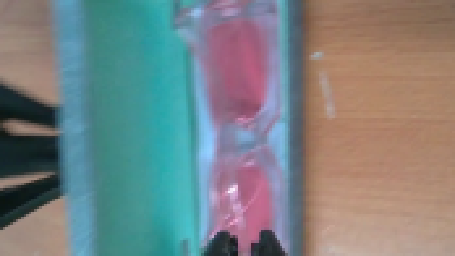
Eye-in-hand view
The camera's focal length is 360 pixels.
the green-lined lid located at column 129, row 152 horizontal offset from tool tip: left 5 cm
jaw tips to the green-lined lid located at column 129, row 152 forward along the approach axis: 7 cm
